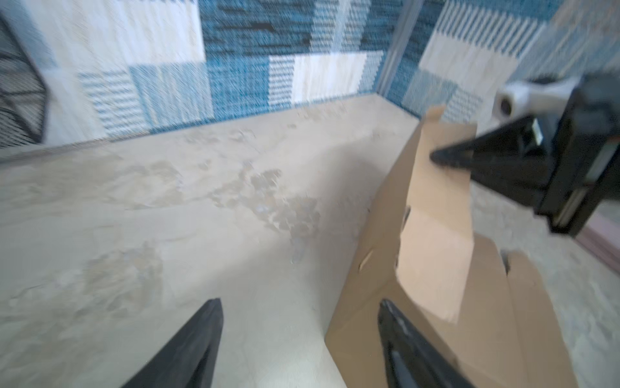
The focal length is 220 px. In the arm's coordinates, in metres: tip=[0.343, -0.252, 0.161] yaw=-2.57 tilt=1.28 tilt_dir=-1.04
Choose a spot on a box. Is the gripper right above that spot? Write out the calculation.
Box: pixel (487, 322)
Spot straight below the gripper: (275, 376)
Gap right in the image ≈ 0.253 m
Gap up in the image ≈ 0.050 m
Image right, in the arm's axes = (cos(yaw), sin(yaw)) = (cos(-2.57), sin(-2.57)) = (-0.841, -0.541)
Image up, in the arm's axes = (-sin(yaw), cos(yaw)) = (0.541, -0.841)
Move = gap right · image right + gap up · image up = 0.253 · (-0.841, -0.541) + 0.050 · (0.541, -0.841) = (-0.186, -0.179) m
Goal = tip + move = (0.343, -0.252) + (-0.186, -0.179) = (0.157, -0.431) m
Distance to move = √((-0.186)² + (-0.179)²) = 0.258 m
Lined up (within 0.02 m)? 0.258 ≥ 0.02, so no
